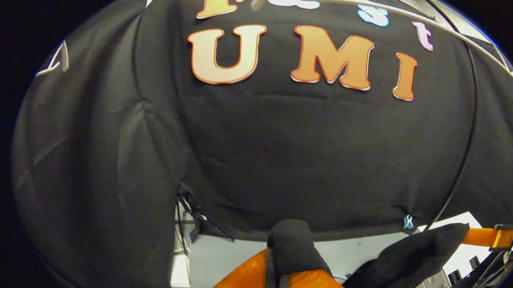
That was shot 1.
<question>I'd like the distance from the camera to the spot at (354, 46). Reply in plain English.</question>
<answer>The distance from the camera to the spot at (354, 46) is 22.2 inches.</answer>
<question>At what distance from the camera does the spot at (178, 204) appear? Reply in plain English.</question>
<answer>From the viewpoint of this photo, the spot at (178, 204) is 35.3 inches away.</answer>
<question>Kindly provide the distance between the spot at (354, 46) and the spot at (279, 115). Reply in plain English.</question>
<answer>The spot at (279, 115) lies at a distance from the spot at (354, 46) of about 19.3 inches.</answer>
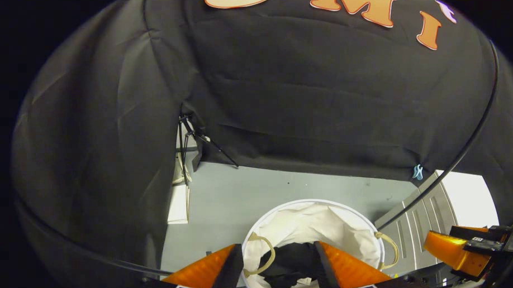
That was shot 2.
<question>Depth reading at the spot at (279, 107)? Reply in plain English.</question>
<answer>From the lens, the spot at (279, 107) is about 33.4 inches away.</answer>
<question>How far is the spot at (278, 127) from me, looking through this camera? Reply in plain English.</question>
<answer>Relative to the camera, the spot at (278, 127) sits at a depth of 37.2 inches.</answer>
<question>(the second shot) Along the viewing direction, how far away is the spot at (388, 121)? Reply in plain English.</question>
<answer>In camera coordinates, the spot at (388, 121) has a depth of 28.0 inches.</answer>
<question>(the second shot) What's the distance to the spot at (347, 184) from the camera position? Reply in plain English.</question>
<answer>From the lens, the spot at (347, 184) is about 40.6 inches away.</answer>
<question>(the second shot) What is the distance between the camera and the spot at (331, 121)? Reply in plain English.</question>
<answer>From where the picture was taken, the spot at (331, 121) is about 33.1 inches away.</answer>
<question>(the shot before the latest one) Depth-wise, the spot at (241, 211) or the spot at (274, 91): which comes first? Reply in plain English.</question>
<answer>For the spot at (241, 211) versus the spot at (274, 91), closer to the camera is the spot at (274, 91).</answer>
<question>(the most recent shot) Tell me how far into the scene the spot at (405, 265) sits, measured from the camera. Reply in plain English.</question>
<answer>Measured from the camera, the spot at (405, 265) is 15.6 inches away.</answer>
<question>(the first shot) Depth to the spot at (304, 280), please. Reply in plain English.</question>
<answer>The z-distance from the camera to the spot at (304, 280) is 2.9 inches.</answer>
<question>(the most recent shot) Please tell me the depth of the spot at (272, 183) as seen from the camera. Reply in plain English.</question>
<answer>The distance from the camera to the spot at (272, 183) is 41.5 inches.</answer>
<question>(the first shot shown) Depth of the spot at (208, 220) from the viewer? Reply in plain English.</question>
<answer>The spot at (208, 220) sits 38.7 inches from the camera.</answer>
